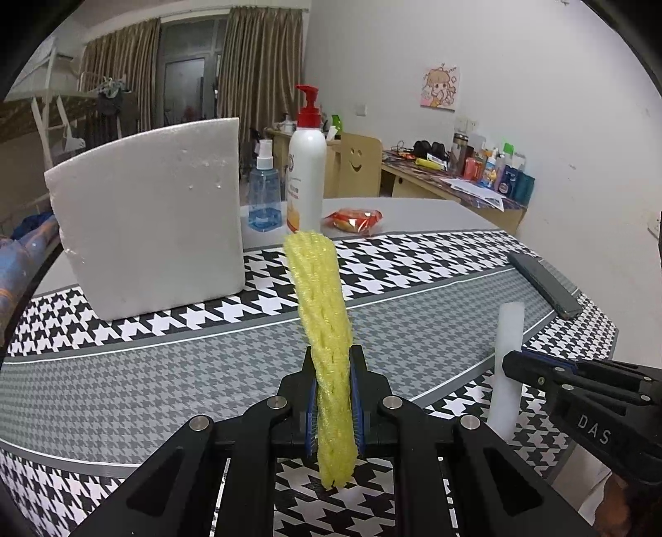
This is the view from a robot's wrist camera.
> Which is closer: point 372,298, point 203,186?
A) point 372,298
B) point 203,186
B)
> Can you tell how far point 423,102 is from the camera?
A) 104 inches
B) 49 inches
B)
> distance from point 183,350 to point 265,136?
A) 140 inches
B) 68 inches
A)
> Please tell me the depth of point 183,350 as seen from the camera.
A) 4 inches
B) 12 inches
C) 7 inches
C)
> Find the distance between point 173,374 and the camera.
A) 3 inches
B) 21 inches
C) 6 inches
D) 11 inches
C)
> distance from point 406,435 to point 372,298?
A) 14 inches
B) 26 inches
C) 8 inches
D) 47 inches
C)
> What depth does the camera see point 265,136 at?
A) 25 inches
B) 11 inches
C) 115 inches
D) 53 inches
C)
